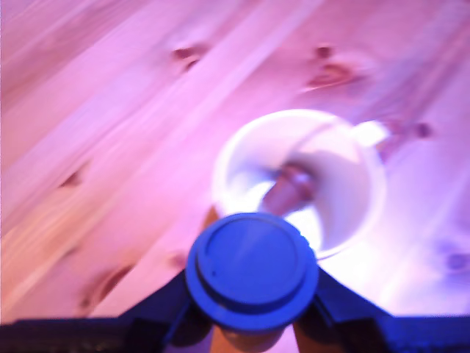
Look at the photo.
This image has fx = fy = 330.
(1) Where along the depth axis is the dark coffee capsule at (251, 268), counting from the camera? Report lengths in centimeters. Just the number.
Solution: 7.8
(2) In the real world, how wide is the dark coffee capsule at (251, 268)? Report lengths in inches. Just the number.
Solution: 1.3
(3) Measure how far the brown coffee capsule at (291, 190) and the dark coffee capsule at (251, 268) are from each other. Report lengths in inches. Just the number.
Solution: 5.8
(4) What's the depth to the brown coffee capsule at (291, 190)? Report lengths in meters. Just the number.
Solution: 0.221
